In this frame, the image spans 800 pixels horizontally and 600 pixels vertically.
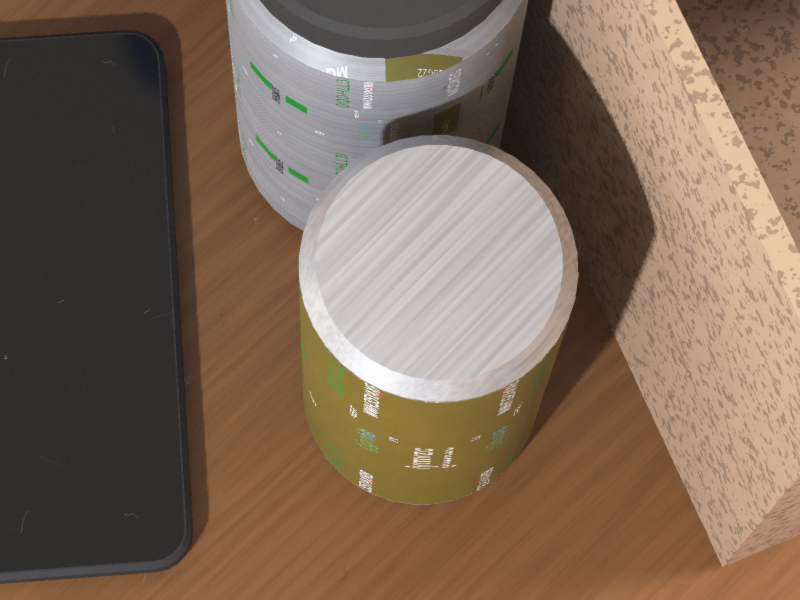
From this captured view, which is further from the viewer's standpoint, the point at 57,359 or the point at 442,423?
the point at 57,359

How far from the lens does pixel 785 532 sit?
66.3 cm

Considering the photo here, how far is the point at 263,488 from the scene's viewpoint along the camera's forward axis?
0.681 meters

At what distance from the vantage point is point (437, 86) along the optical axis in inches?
23.03

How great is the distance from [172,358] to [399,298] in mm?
130

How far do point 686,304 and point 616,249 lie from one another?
0.052 meters

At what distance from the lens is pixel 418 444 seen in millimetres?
609

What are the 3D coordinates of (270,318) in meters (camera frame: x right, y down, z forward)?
(-0.037, 0.005, 0.695)

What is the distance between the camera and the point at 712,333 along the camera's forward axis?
0.594 metres

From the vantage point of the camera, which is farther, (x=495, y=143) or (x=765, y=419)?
(x=495, y=143)

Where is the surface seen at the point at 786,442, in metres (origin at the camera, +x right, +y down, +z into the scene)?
(0.090, 0.033, 0.568)

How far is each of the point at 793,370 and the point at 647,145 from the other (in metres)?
0.074

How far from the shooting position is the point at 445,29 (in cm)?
56.1

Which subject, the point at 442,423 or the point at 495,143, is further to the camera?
the point at 495,143

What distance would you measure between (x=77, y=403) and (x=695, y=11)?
215mm

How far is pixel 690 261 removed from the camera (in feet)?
1.929

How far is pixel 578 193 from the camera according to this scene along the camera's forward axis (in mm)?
673

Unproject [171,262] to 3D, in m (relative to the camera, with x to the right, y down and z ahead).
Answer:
(-0.064, -0.011, 0.691)

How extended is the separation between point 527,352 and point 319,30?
0.088 metres

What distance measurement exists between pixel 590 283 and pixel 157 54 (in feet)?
0.464

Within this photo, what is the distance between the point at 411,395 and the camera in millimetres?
567
